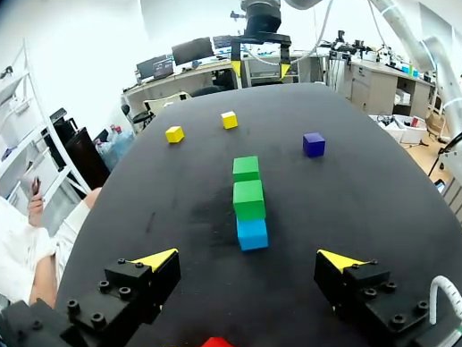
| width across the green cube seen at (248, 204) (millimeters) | 29 |
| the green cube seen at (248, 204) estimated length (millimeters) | 41 |
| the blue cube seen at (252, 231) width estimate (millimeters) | 30 |
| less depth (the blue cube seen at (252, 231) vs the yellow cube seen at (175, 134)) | blue cube |
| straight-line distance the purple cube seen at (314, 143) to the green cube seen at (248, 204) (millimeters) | 181 |
